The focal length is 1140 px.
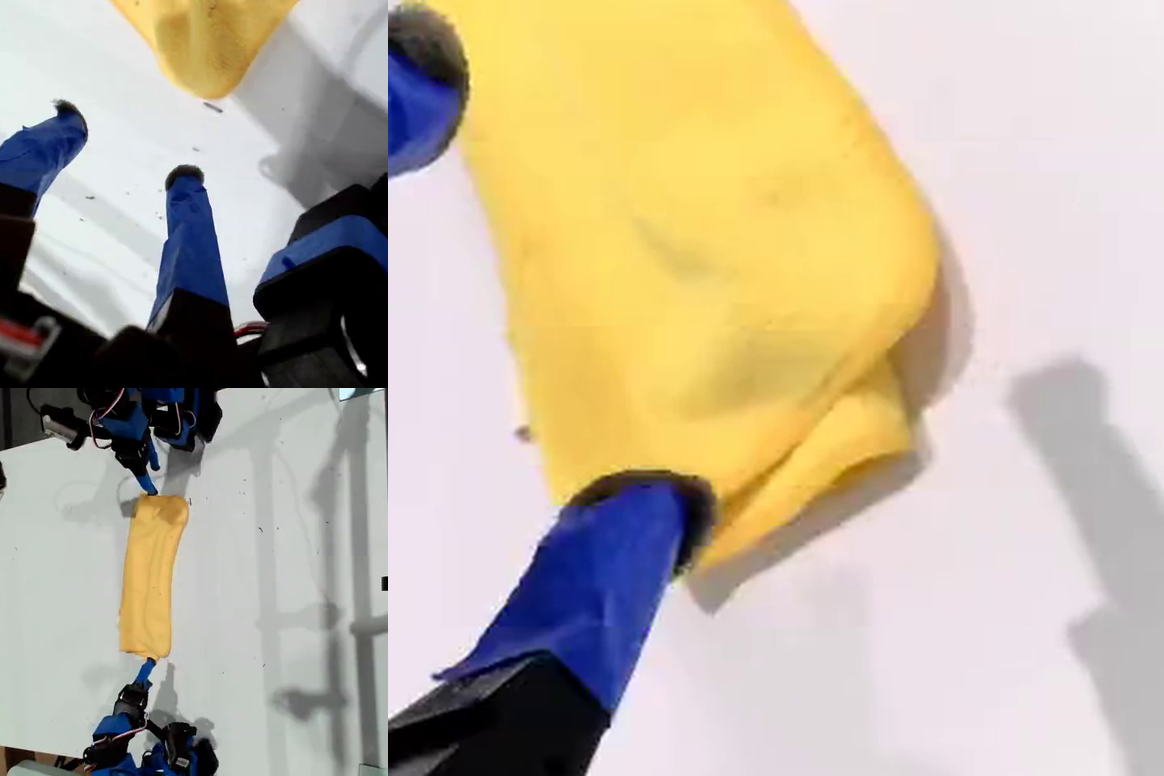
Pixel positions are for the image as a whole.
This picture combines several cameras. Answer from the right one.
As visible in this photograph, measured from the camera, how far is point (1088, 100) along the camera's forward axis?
0.203 meters

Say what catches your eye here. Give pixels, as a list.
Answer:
- towel [679, 207]

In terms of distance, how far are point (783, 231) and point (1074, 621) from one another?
93mm

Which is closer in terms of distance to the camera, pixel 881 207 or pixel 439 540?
pixel 881 207

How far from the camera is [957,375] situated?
0.227m

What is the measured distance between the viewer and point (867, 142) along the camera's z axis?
227mm

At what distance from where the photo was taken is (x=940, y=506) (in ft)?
0.758

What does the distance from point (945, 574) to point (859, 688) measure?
0.035 metres

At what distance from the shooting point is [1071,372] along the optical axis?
0.685 feet

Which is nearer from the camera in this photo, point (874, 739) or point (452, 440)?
point (874, 739)

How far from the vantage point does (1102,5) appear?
200mm

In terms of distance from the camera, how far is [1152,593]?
19.9 cm

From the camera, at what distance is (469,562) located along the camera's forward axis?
339 millimetres

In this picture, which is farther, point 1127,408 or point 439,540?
point 439,540

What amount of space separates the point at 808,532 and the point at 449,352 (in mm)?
144

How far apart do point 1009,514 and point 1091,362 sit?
0.034 m

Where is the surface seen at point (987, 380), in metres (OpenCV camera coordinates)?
(0.041, -0.001, 0.222)

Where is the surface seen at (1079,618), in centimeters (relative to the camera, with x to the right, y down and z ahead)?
(5.5, 4.2, 20.8)
